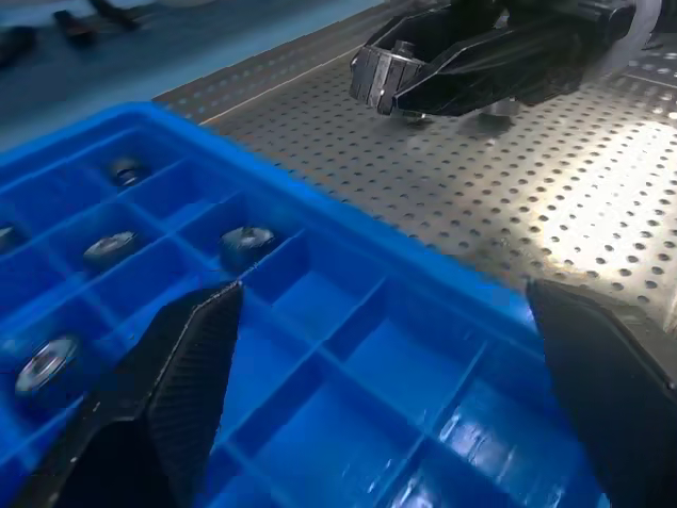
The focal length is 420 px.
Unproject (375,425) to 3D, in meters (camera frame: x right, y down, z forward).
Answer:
(0.016, 0.077, 0.186)

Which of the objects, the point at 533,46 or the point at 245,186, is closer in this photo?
the point at 533,46

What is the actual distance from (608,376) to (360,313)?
0.136 m

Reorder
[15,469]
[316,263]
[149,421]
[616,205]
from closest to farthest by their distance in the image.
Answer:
[149,421], [15,469], [316,263], [616,205]

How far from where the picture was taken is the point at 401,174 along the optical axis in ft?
1.156

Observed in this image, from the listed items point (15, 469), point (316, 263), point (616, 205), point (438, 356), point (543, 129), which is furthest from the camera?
point (543, 129)

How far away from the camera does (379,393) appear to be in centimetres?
17.3

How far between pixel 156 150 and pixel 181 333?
26.6 cm

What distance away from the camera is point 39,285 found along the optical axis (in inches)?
9.65

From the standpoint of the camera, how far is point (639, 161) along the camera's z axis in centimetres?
35.4

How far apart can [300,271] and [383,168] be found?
155mm

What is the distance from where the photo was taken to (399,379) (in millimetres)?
203

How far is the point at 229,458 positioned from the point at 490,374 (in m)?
0.121

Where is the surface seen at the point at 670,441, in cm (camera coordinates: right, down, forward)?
(4.8, 2.7, 5.9)

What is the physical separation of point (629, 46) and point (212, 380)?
21.6 cm

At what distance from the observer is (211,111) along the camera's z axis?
426 mm

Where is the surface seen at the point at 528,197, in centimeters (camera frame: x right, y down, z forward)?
(14.9, -4.4, 32.7)

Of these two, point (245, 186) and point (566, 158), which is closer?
point (245, 186)

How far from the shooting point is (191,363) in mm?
72

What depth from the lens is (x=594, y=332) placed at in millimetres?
76

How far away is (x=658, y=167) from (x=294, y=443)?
0.369 meters

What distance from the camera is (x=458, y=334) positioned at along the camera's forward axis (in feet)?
0.629

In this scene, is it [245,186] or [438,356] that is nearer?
[438,356]
